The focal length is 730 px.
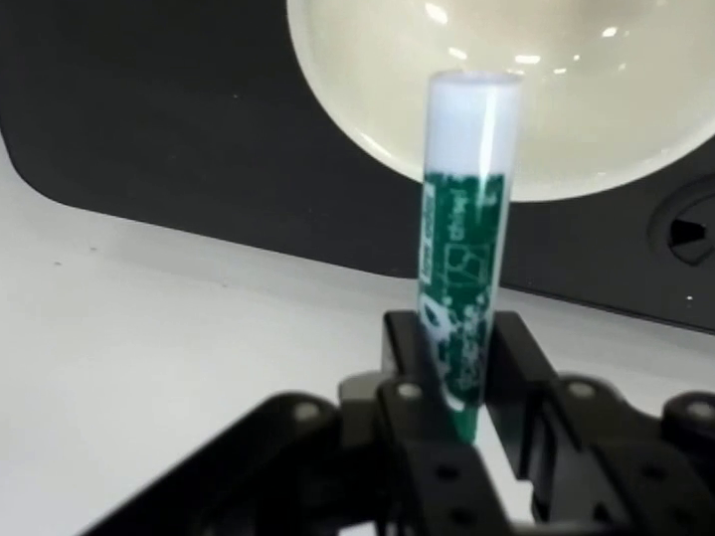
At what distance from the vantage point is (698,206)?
0.317 m

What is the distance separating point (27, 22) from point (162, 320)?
240 mm

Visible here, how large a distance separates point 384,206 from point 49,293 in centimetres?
27.5

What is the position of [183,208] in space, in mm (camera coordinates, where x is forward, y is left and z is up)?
(374, 90, 31)

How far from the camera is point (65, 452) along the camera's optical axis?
456 mm

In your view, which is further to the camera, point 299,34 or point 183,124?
point 183,124

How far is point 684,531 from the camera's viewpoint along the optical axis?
0.088m

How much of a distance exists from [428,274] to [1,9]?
0.240m

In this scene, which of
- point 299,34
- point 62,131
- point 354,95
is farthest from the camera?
point 62,131

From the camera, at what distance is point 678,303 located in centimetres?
36.9

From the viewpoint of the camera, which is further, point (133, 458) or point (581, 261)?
point (133, 458)

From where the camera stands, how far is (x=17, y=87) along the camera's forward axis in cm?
32.6

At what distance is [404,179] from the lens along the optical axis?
33.3cm

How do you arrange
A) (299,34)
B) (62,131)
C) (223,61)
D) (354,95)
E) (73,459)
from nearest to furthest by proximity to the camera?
1. (299,34)
2. (354,95)
3. (223,61)
4. (62,131)
5. (73,459)

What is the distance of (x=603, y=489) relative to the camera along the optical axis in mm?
98

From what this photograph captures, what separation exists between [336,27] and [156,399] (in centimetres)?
32.9

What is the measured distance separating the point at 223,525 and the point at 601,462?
0.052 m

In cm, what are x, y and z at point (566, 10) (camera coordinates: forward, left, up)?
(24.5, -6.8, 8.5)

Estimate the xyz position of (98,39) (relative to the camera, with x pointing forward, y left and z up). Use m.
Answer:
(0.298, 0.107, 0.094)

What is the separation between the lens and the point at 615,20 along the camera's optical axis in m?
0.239

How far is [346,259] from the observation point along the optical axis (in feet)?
1.262

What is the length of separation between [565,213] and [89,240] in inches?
13.24

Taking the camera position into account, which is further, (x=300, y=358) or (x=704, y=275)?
(x=300, y=358)
